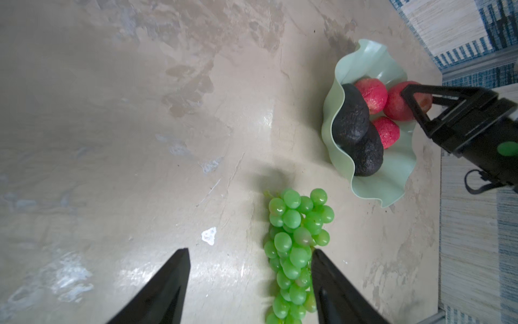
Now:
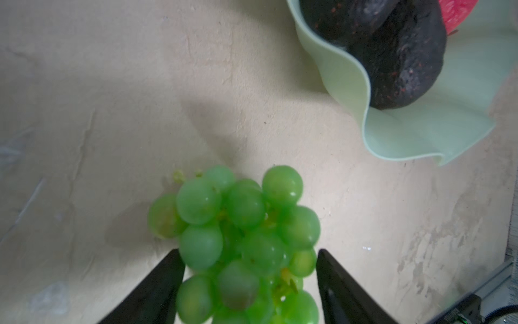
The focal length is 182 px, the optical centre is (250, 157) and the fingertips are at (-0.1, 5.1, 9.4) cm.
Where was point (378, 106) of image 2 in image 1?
[356, 174]
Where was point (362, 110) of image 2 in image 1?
[351, 174]
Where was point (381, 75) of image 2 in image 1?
[358, 160]
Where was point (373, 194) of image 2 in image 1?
[350, 226]
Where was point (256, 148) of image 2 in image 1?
[297, 183]
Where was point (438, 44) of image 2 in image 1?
[380, 152]
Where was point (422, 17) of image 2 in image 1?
[373, 140]
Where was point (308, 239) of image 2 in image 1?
[328, 218]
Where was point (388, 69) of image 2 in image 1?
[361, 158]
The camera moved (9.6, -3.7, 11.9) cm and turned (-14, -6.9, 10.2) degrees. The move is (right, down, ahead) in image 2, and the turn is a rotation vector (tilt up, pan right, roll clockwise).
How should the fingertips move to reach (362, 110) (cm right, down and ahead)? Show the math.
In image 1: (351, 174)
Lens distortion: small
With the camera's turn undone = (351, 174) rotated by (14, 6.9, -10.2) degrees = (382, 107)
Parallax in x = 382 − 362 = 20 px
Pixels from centre = 382 − 250 = 132 px
Depth = (focal length × move right − pixels from centre × move ahead) ÷ parallax = (182 × 9.6 − 132 × 11.9) ÷ 20 = (1747.2 − 1570.8) ÷ 20 = 176.4 ÷ 20 = 8.8 cm
Right of the camera = (x − centre x) × depth ÷ focal length = (362 − 250) × 8.8 ÷ 182 = 5.4 cm
Down from the camera = (y − centre y) × depth ÷ focal length = (110 − 157) × 8.8 ÷ 182 = -2.3 cm
From the fingertips = (right, down, depth) − fingertips = (5.4, -2.3, 8.8) − (-0.1, 5.1, 9.4) = (5.5, -7.4, -0.6) cm
Between the fingers? no
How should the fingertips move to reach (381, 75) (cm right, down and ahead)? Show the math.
In image 1: (358, 160)
Lens distortion: small, but non-square pixels can throw off triangulation
Estimated depth ≈ 13.3 cm
Right of the camera ≈ 9.7 cm
Down from the camera ≈ -5.6 cm
From the fingertips = (right, down, depth) − fingertips = (9.7, -5.6, 13.3) − (-0.1, 5.1, 9.4) = (9.8, -10.7, 3.9) cm
Between the fingers? no
